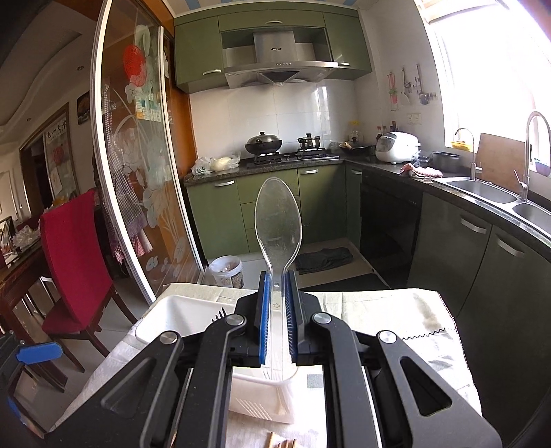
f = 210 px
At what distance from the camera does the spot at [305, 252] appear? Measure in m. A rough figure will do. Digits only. 1.8
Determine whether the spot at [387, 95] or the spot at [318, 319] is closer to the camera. spot at [318, 319]
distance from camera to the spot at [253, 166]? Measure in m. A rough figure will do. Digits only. 1.6
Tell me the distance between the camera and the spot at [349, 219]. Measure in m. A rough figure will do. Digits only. 1.7
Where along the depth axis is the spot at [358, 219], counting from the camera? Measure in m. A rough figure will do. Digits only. 1.5
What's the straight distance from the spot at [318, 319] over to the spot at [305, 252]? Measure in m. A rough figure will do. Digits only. 1.8
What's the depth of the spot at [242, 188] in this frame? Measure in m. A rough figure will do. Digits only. 1.6
